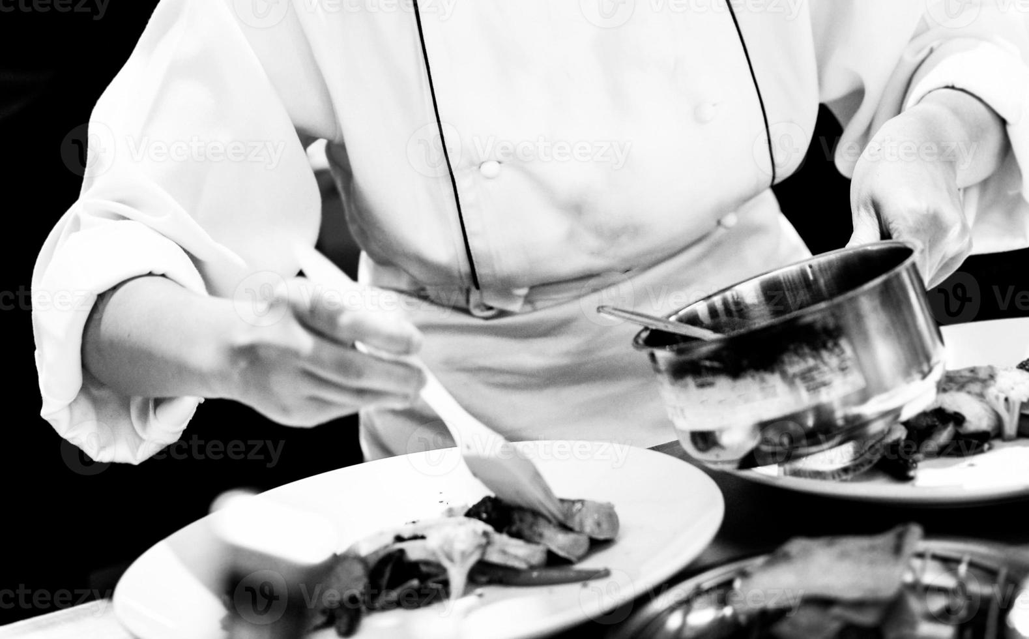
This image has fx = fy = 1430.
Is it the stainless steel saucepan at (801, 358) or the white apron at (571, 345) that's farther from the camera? The white apron
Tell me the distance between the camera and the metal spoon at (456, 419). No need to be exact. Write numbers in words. Eighty-five centimetres
